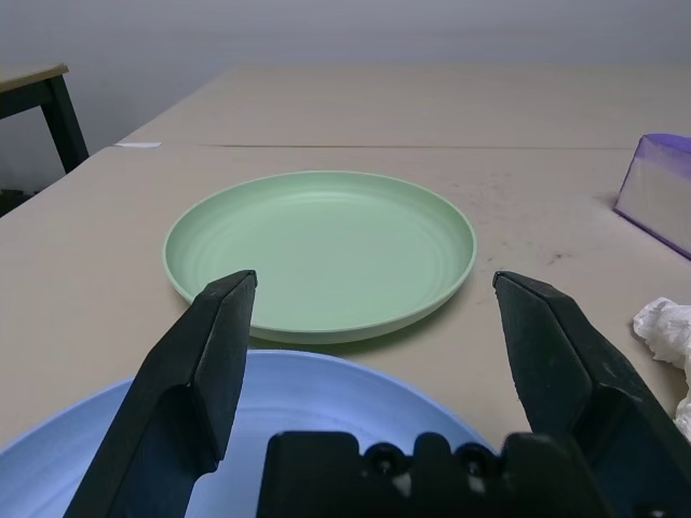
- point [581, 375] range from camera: 3.2 inches
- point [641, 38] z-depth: 40.0 inches
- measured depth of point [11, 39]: 51.1 inches
